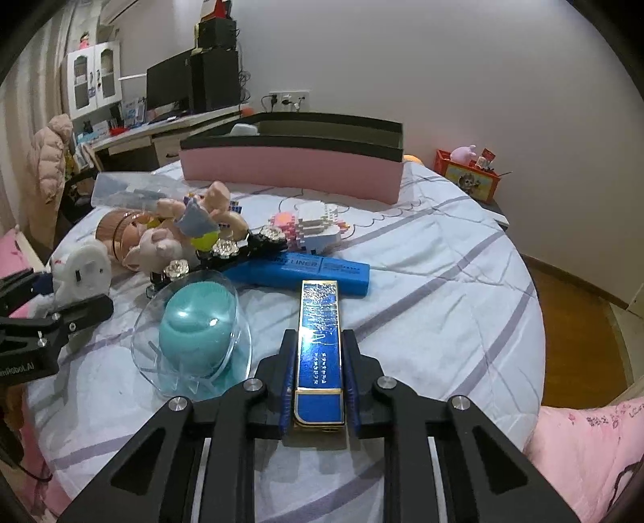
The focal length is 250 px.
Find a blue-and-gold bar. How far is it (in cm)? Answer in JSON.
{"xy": [318, 407], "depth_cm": 8.0}
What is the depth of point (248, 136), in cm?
22.9
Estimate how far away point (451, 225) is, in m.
0.207
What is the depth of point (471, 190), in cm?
98.1
